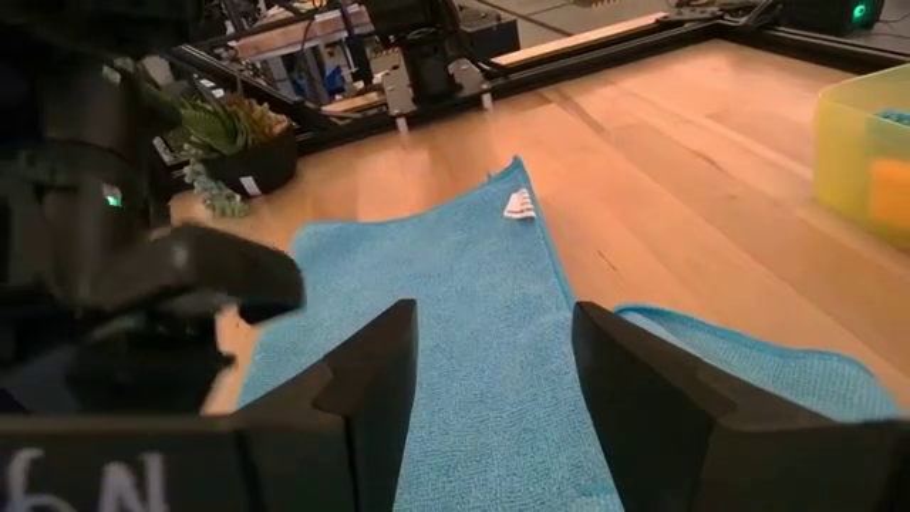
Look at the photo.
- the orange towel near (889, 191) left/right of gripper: right
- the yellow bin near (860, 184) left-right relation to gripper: right
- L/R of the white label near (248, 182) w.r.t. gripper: left
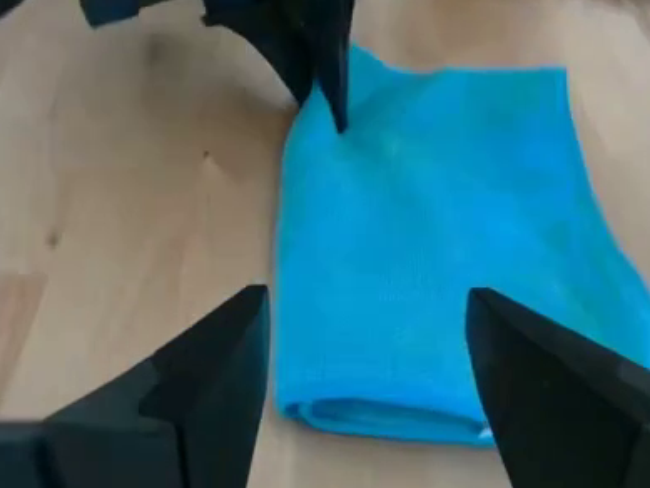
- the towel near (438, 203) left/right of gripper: right
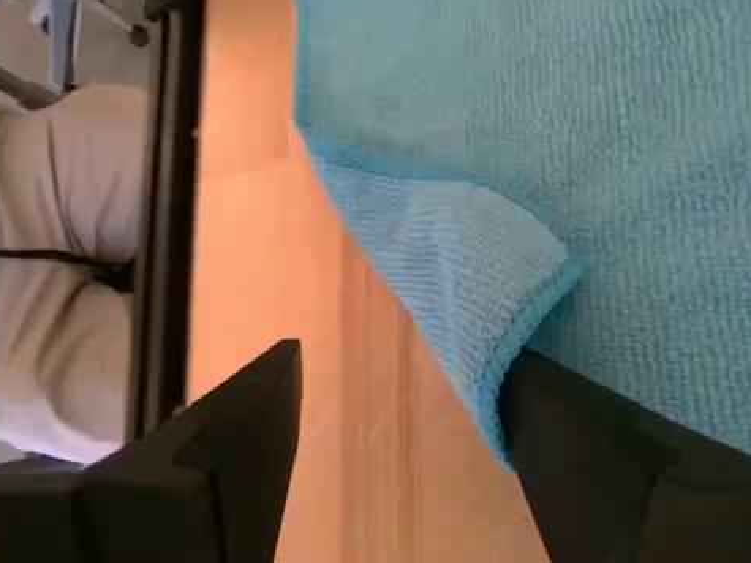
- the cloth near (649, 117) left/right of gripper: right
